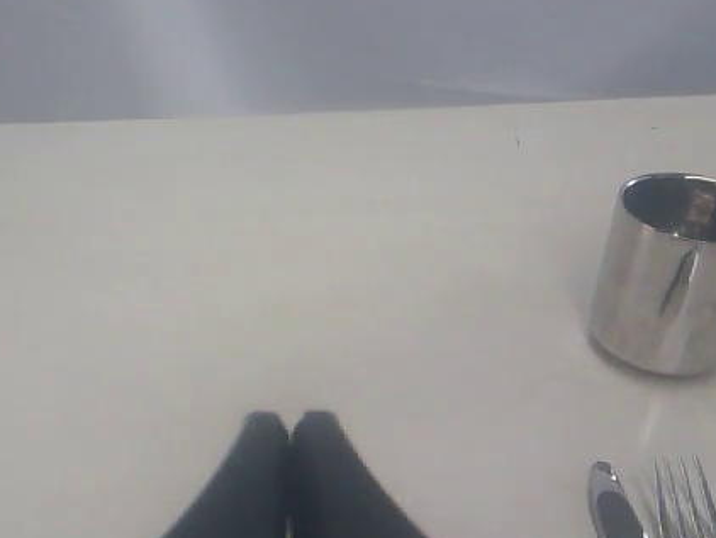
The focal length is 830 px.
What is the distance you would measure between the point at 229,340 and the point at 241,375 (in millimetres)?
30

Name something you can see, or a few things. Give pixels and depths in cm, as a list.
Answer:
- cup [682, 274]: 38.1 cm

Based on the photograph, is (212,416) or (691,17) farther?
(691,17)

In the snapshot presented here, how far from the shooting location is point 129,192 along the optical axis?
1.877 ft

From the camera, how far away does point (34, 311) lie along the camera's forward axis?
1.483ft

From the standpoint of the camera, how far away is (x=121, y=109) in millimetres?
813

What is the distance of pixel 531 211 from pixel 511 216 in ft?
0.054

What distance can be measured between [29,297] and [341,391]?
192 mm

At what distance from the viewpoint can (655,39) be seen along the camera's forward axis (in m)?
0.813

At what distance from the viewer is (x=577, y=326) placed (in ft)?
1.478

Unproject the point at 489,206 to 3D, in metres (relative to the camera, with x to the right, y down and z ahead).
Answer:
(0.087, -0.042, 0.565)

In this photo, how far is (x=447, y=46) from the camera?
0.805 metres

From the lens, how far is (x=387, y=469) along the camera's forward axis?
1.191ft

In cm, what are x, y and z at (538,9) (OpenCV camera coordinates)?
(16.5, -23.9, 78.7)

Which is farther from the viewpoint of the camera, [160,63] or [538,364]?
[160,63]

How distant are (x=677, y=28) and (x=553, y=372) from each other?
516mm

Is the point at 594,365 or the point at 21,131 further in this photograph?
the point at 21,131

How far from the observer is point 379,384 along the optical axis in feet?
1.339
